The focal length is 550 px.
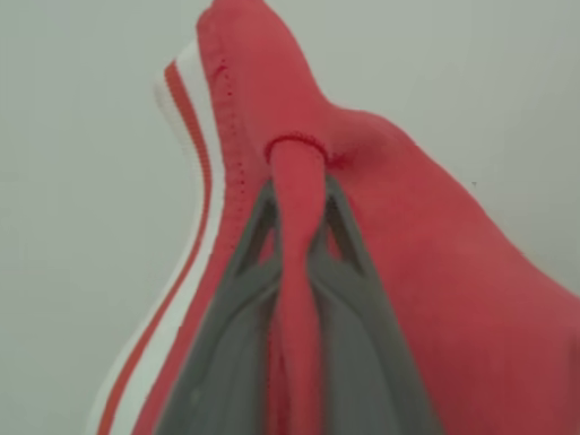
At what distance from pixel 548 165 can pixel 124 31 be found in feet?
1.193

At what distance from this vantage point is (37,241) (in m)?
0.458

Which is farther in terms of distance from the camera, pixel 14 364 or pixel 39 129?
pixel 14 364

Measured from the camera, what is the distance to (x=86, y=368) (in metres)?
0.490

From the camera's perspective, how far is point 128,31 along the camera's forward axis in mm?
417

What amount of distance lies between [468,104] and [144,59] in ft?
0.863

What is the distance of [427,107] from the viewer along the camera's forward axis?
1.440ft

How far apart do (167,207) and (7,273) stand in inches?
5.92

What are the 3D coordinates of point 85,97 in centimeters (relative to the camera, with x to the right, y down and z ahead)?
(-16.3, -9.6, 42.9)

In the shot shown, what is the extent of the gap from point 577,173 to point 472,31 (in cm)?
15.2

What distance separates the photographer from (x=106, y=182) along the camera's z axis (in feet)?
1.468

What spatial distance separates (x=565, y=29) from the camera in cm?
42.5

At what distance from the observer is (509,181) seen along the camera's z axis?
1.501ft

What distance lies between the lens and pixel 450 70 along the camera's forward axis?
43.1cm

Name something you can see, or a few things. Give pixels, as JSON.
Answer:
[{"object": "garment", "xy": [446, 278]}]

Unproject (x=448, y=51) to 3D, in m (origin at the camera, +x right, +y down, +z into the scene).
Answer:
(0.127, -0.133, 0.427)

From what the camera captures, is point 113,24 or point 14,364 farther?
point 14,364
